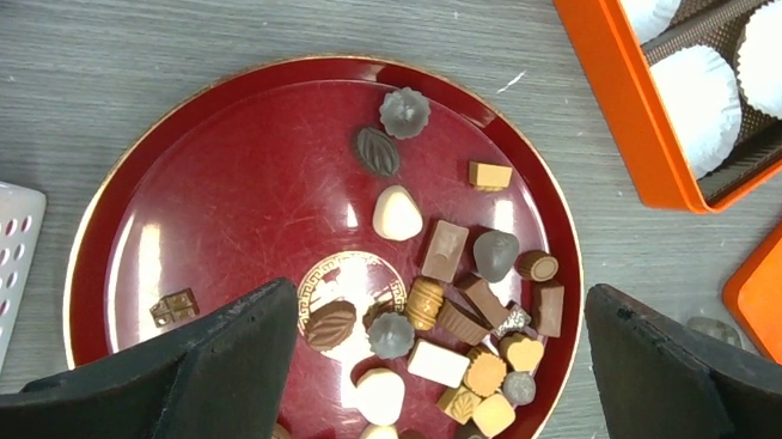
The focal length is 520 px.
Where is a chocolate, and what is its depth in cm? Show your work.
Location: (446, 244)
Edge pixels: (435, 277), (452, 225)
Span in the image = √((452 − 435)² + (277 − 225)²) = 55 px
Real span ≈ 3.4 cm
Depth = focal length × real span ÷ span in the image = 520 × 3.4 ÷ 55 = 32.1 cm
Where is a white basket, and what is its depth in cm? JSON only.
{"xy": [2, 208], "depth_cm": 23.1}
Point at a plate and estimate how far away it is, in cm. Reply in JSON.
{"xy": [231, 206], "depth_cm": 30.4}
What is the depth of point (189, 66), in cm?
29.3
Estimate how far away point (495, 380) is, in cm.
34.1
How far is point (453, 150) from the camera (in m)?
0.335
